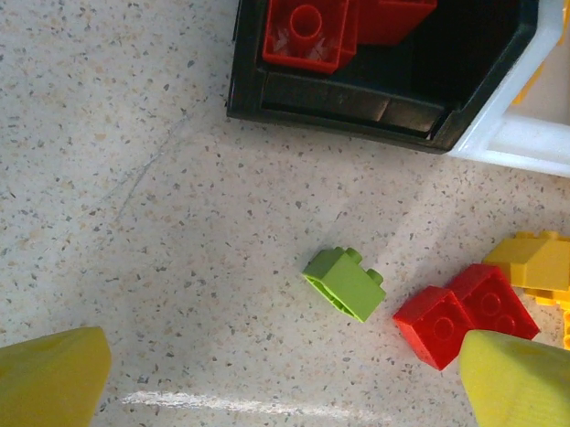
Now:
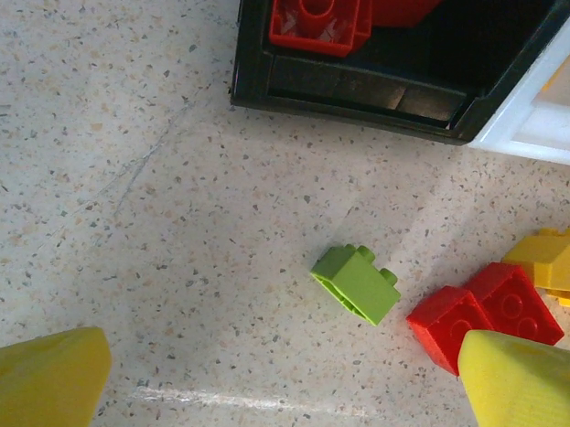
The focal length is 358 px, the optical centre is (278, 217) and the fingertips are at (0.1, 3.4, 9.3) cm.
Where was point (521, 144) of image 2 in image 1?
[496, 153]
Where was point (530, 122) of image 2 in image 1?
[503, 133]
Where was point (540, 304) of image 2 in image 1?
[516, 302]
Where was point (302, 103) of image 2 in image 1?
[293, 116]
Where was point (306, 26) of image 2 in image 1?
[296, 46]
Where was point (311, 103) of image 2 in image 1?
[302, 116]
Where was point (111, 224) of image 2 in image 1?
[113, 228]
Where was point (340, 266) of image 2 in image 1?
[329, 267]
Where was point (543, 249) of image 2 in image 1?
[520, 250]
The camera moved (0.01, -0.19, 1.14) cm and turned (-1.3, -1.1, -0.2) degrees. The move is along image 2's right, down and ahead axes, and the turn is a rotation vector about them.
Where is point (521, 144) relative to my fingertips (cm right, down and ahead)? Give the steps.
In image 1: (496, 153)
Lens distortion: small
With the camera's turn undone = (496, 153) rotated by (1.3, 1.1, 0.2) degrees = (507, 145)
Shift in x = 507 - 521 = -14 px
Pixels from centre = 507 - 278 = 229 px
Depth = (focal length * move right - pixels from centre * move ahead) / shift = (358 * 0.01 - 229 * 1.14) / (-14) = (3.58 - 261.06) / (-14) = -257.48 / (-14) = 18.4 cm
Right of the camera ≈ 12.7 cm
Down from the camera ≈ -3.8 cm
Offset = (right, down, depth) - fingertips = (12.7, -3.8, 18.4) - (0.1, 3.4, 9.3) = (12.6, -7.2, 9.1) cm
Would the fingertips close on that exact spot? no
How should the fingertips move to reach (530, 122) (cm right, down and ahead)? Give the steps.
In image 1: (503, 133)
Lens distortion: small
With the camera's turn undone = (503, 133) rotated by (1.3, 1.1, 0.2) degrees = (514, 124)
Shift in x = 514 - 530 = -16 px
Pixels from centre = 514 - 278 = 236 px
Depth = (focal length * move right - pixels from centre * move ahead) / shift = (358 * 0.01 - 236 * 1.14) / (-16) = (3.58 - 269.04) / (-16) = -265.46 / (-16) = 16.6 cm
Right of the camera ≈ 11.9 cm
Down from the camera ≈ -4.5 cm
Offset = (right, down, depth) - fingertips = (11.9, -4.5, 16.6) - (0.1, 3.4, 9.3) = (11.8, -7.9, 7.3) cm
Would the fingertips close on that exact spot? no
